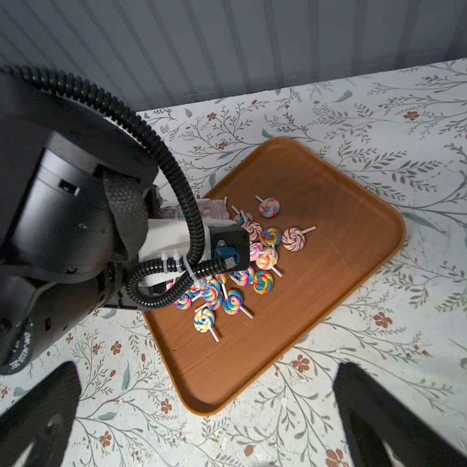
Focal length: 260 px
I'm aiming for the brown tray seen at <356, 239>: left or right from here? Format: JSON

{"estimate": "right"}

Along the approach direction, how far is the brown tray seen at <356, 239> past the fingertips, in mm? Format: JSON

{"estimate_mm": 198}

